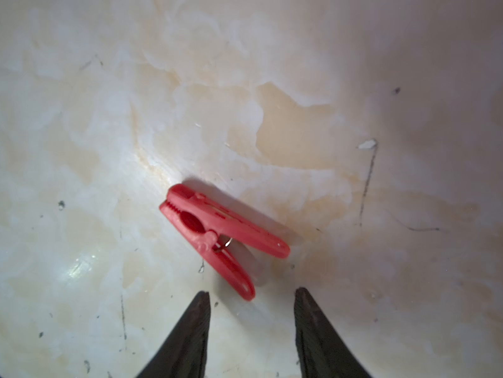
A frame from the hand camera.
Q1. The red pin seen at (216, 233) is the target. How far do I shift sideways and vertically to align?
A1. Left 17 mm and up 29 mm.

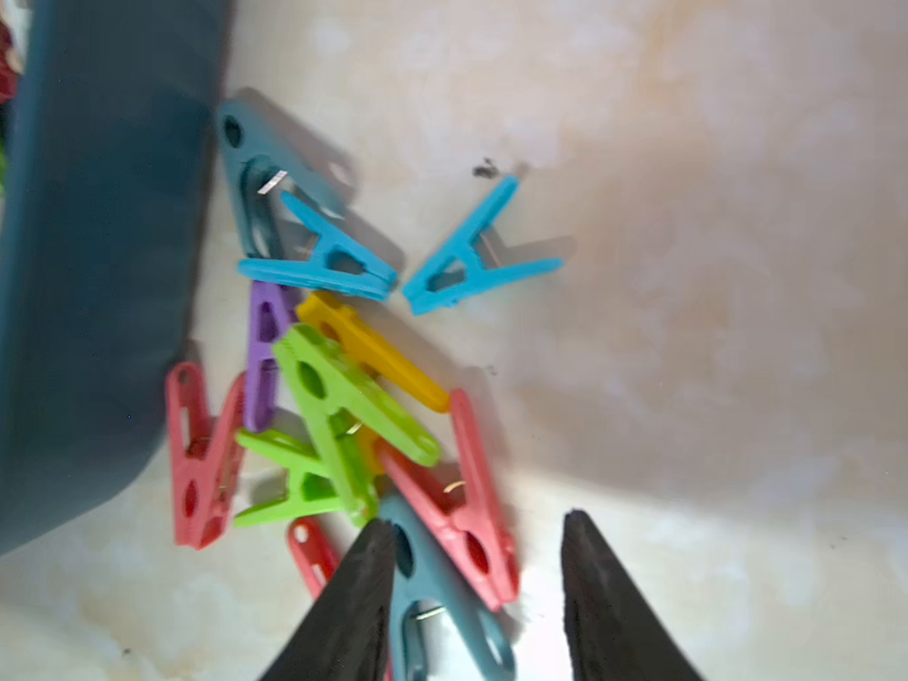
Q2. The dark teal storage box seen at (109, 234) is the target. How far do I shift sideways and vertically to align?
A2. Left 101 mm and up 47 mm.

